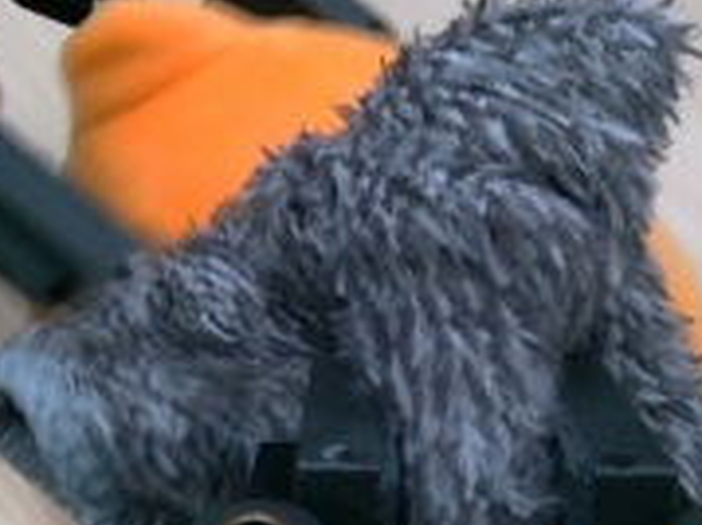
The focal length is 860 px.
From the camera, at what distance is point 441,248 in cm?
7.9

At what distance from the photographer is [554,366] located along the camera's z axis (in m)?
0.08

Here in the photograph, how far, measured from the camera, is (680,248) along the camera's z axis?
30.4cm

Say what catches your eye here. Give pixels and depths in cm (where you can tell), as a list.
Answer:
- toy [201,99]
- grey fuzzy cloth [456,315]: 7.9 cm

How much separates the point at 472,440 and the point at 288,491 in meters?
0.02

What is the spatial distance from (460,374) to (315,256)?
0.062 feet

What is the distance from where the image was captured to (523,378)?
0.255 ft

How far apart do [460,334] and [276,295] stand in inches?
0.84

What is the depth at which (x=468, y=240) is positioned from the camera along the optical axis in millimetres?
79

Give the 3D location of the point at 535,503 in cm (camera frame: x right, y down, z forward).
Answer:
(1.6, 2.1, 7.3)

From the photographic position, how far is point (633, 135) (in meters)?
0.08

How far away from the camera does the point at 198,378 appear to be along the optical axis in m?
0.09

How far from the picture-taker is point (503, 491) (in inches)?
2.87

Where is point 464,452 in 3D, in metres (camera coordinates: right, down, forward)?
(0.010, 0.017, 0.074)
